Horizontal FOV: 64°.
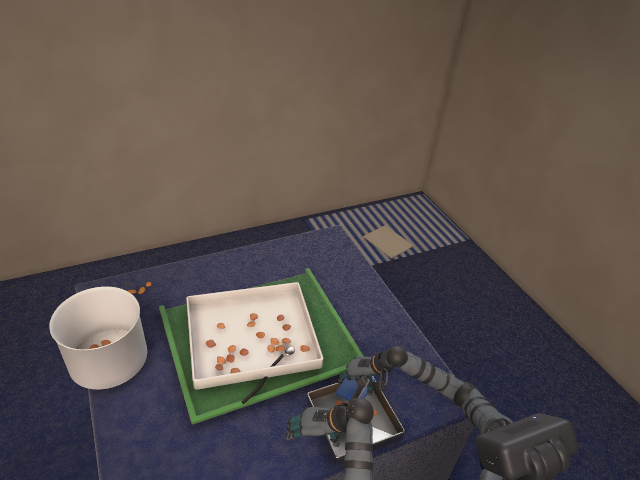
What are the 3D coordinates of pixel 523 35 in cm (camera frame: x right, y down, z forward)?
(113.7, -114.2, 285.6)

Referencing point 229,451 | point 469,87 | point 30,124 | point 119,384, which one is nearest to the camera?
point 229,451

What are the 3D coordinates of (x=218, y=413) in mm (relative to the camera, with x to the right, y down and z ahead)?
(-324, 553, 1631)

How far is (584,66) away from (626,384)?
1.68m

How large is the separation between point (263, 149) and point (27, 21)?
1403mm

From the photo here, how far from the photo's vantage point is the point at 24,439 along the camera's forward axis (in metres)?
2.31

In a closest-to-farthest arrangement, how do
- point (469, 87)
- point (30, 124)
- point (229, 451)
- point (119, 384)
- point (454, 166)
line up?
1. point (229, 451)
2. point (119, 384)
3. point (30, 124)
4. point (469, 87)
5. point (454, 166)

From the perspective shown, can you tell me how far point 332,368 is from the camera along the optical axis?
180.4 centimetres

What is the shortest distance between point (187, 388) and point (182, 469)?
0.26 metres

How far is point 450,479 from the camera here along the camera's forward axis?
2.30 meters

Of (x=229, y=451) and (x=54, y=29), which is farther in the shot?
(x=54, y=29)

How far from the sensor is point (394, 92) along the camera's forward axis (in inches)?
133.64

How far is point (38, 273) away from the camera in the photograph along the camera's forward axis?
3.11 m

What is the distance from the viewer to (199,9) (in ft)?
8.44

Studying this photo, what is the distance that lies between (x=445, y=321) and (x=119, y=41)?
2.32 metres

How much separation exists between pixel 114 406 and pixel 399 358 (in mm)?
930

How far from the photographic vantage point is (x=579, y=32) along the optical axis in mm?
2538

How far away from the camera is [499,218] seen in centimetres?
335.3

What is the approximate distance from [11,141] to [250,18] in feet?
4.51

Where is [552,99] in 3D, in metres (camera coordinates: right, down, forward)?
(1.260, -0.761, 2.771)

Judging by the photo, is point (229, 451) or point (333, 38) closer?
point (229, 451)

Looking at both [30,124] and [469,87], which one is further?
[469,87]

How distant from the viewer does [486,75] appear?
318.2 cm
